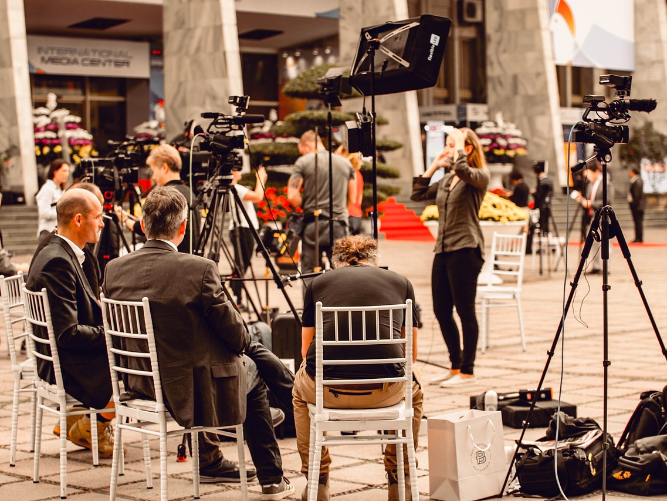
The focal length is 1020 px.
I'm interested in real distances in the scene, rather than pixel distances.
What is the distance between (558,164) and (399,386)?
24089 millimetres

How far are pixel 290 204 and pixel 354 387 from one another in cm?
894

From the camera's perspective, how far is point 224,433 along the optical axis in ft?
13.8

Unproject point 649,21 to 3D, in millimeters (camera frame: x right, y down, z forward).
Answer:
(9657, -6987, 30986)

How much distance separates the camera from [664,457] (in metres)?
4.38

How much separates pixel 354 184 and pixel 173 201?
522 cm

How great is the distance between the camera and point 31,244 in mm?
18661

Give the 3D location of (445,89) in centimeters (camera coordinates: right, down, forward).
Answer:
(344, -493, 3120)

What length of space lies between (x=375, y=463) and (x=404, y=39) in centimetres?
245

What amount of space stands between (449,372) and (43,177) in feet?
51.5

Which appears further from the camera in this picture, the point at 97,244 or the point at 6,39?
the point at 6,39

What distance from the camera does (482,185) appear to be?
22.1 ft

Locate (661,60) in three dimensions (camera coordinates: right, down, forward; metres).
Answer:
(9.97, -5.78, 30.86)

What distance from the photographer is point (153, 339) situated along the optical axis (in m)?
3.99

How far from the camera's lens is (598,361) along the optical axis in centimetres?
773

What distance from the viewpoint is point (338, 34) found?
30735mm

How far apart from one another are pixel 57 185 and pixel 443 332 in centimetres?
444

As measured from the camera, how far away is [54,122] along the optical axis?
21416 millimetres

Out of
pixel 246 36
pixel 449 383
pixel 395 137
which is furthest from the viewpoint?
pixel 246 36

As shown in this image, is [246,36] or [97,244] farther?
[246,36]

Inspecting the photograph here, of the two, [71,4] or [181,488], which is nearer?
[181,488]

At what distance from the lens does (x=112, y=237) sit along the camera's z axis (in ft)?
25.4

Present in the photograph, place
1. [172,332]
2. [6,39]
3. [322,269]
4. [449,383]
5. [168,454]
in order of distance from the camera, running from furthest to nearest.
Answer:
[6,39] > [322,269] > [449,383] > [168,454] > [172,332]
